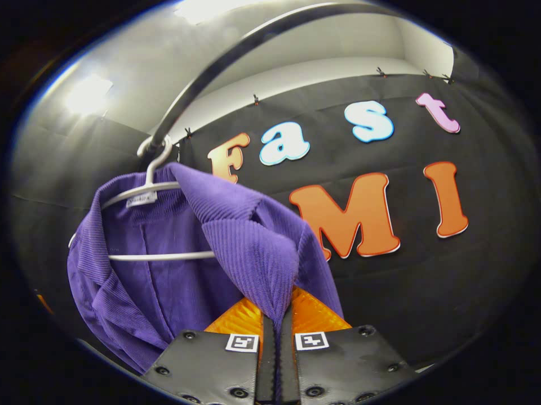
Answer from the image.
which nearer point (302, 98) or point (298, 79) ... point (302, 98)
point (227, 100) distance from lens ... 1.542 m
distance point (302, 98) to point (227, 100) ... 1.099 m
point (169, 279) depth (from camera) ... 0.184 m
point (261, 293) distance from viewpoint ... 0.095 m
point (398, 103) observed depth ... 0.558 m
